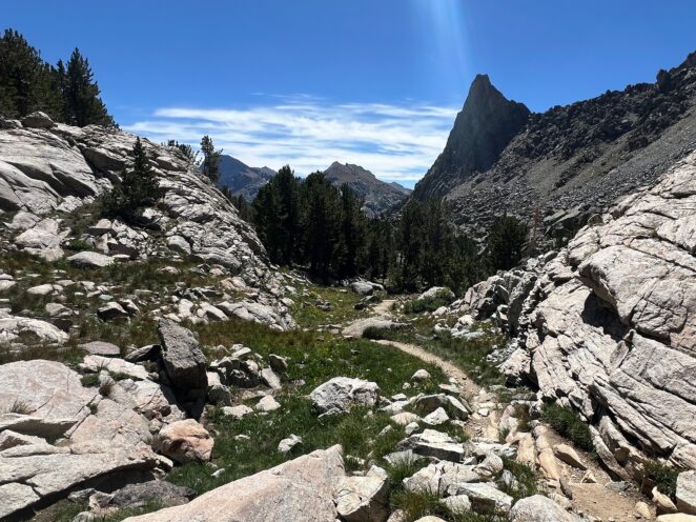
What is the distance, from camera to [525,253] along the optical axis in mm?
57725

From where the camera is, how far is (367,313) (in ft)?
138

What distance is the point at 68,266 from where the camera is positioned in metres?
27.7

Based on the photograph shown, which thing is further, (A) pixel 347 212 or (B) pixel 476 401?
(A) pixel 347 212

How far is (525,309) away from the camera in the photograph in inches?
843

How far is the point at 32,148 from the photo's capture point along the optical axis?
38.7m

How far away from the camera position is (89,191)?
39.1 meters

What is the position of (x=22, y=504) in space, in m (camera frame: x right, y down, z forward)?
(-6.37, 4.91, 9.49)

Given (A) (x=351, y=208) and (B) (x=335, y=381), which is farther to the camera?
(A) (x=351, y=208)

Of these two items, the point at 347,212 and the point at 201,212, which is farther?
the point at 347,212

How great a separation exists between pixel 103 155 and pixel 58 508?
40.9 meters

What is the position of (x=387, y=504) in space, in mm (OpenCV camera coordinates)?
(803, 4518, 7679)

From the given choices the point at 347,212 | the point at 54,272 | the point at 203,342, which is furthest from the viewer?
the point at 347,212

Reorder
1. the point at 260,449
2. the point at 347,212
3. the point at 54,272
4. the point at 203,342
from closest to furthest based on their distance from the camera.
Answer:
the point at 260,449, the point at 203,342, the point at 54,272, the point at 347,212

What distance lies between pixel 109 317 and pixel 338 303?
1075 inches

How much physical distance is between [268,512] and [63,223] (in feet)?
106

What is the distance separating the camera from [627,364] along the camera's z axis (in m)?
11.4

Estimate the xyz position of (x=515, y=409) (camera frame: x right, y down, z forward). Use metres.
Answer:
(5.88, 5.16, 13.67)

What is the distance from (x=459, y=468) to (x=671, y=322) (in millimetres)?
8193

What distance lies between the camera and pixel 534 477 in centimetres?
911

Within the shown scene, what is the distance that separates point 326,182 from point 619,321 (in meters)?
65.1

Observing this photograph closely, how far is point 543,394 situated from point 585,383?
5.75ft

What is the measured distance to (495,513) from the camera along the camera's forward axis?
6615mm
